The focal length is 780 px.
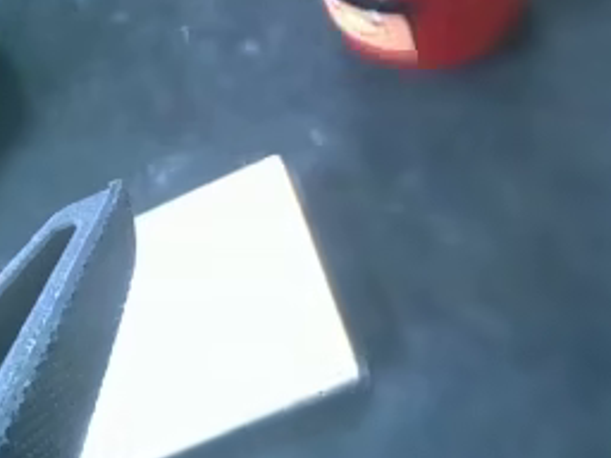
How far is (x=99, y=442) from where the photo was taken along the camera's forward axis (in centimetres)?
20.4

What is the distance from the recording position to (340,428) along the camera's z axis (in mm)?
205

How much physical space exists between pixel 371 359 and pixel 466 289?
0.032 metres

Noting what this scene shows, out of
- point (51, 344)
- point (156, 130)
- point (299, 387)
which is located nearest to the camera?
point (51, 344)

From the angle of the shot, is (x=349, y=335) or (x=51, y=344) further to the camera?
(x=349, y=335)

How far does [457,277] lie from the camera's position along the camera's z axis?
0.678 feet

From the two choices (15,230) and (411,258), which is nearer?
(411,258)

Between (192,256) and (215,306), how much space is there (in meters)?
0.016

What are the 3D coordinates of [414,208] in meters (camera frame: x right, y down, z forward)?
(0.030, -0.005, 0.214)

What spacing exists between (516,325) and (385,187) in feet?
0.173

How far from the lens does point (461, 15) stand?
195 millimetres

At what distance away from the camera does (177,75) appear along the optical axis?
0.244m

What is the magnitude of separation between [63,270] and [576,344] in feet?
0.455

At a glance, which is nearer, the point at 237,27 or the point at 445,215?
the point at 445,215

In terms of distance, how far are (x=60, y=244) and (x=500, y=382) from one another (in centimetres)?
12.7

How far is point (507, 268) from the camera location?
20.4 cm

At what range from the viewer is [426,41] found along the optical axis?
0.665 ft

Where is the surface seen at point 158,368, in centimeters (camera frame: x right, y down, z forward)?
(-3.8, 3.7, 20.5)

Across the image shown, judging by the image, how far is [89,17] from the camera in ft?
0.845

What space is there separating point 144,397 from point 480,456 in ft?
0.290

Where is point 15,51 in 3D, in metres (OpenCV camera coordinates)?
(-0.094, -0.058, 0.262)

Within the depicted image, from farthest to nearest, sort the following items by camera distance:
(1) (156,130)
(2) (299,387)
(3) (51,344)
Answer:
(1) (156,130) > (2) (299,387) > (3) (51,344)

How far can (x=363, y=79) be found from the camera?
228 millimetres
